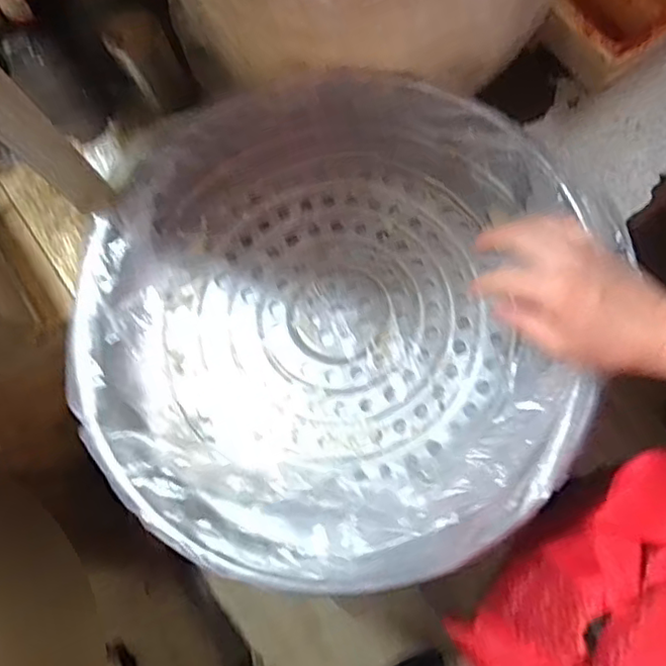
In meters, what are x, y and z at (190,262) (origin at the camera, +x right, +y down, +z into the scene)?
(-0.131, -0.067, 0.575)

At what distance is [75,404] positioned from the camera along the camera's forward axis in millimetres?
483

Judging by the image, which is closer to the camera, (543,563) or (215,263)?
(543,563)

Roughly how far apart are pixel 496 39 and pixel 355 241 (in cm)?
22.0

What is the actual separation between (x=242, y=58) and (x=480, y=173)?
0.822 feet

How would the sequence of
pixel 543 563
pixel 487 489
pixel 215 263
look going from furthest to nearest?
1. pixel 215 263
2. pixel 543 563
3. pixel 487 489

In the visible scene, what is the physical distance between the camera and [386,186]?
58.0 cm

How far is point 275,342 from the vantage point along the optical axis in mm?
559

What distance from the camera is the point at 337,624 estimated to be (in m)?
1.238

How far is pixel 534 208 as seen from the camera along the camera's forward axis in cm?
54.0

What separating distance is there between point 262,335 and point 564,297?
0.911ft

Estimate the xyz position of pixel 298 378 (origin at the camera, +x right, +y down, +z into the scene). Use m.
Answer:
(-0.029, 0.038, 0.549)

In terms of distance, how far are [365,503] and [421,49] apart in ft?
1.209

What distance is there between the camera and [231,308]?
567mm

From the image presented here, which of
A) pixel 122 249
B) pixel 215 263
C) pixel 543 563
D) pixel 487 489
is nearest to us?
pixel 487 489

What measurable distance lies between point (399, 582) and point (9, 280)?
0.476 m

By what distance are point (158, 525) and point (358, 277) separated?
0.256m

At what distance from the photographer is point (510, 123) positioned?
0.511 meters

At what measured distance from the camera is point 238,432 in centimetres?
55.0

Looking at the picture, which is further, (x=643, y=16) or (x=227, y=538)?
(x=643, y=16)

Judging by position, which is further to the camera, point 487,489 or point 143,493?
point 143,493

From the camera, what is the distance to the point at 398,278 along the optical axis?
559 millimetres

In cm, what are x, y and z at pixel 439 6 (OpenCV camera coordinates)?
(8.4, -26.1, 46.2)
